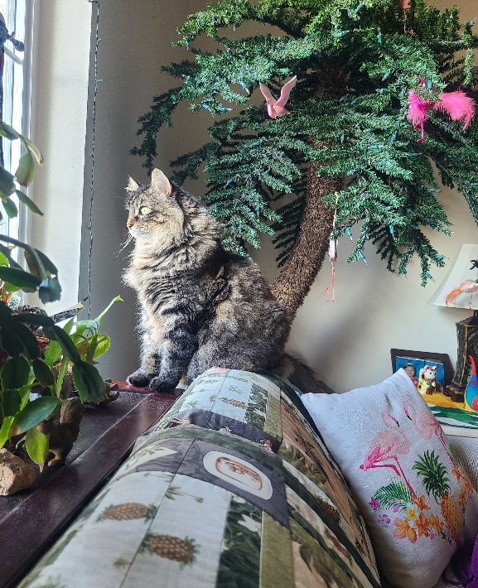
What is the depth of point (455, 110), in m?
1.19
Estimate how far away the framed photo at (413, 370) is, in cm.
186.8
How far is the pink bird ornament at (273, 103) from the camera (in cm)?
123.4
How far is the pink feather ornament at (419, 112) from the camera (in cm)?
114.1
